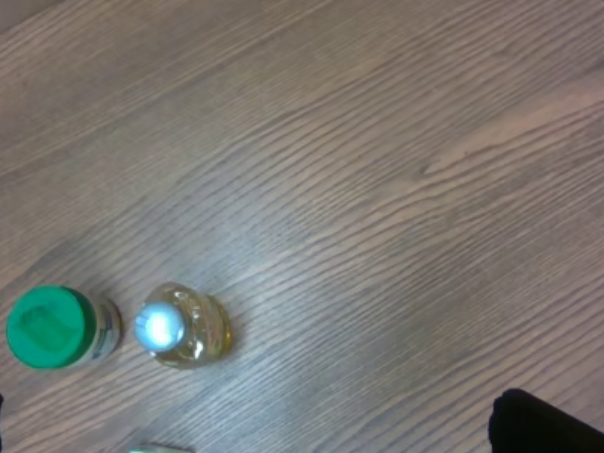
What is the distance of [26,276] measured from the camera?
0.462 meters

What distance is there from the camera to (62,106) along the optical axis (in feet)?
1.642

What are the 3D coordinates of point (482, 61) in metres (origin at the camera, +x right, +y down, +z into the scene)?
(0.180, -0.166, 0.514)

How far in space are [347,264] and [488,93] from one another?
0.223 m

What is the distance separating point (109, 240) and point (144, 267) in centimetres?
4.6

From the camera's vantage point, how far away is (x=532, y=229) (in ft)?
1.565

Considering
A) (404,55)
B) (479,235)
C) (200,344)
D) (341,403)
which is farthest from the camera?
(404,55)

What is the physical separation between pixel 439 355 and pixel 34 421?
1.245 ft

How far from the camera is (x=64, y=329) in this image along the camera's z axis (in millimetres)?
369

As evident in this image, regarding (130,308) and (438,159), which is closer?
(130,308)

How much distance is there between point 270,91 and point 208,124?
72 millimetres

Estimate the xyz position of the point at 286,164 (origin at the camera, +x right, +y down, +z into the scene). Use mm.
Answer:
(-16, -61, 489)

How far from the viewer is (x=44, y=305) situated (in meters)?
0.373

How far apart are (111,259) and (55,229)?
68 mm

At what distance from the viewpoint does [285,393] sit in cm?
44.3

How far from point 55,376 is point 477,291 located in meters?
0.402

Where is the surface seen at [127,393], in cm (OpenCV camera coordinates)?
(-16.2, 15.5, 44.0)

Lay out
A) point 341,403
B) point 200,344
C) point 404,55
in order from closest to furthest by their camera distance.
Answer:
point 200,344
point 341,403
point 404,55

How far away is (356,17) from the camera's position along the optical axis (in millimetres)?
524

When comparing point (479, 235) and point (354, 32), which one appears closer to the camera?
point (479, 235)

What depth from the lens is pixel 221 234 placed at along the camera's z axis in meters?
0.473

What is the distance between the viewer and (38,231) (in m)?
0.472
